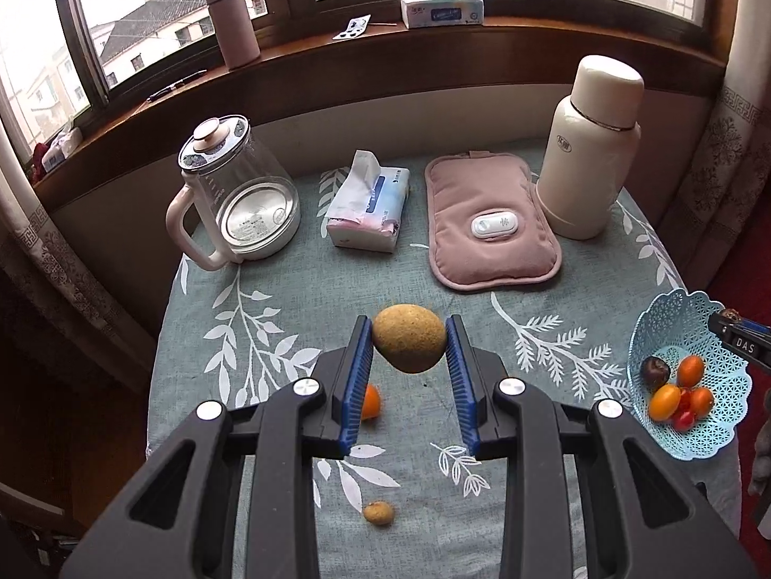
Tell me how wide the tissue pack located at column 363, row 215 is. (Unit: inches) 3.8in
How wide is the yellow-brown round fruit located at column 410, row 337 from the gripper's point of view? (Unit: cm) 2.8cm
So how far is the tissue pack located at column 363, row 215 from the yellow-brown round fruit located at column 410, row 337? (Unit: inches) 12.9in
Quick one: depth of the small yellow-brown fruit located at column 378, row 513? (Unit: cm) 22.8cm
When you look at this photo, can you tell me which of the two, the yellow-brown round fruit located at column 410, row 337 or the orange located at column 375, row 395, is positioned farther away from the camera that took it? the orange
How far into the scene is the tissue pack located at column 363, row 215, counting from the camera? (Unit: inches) 16.7in
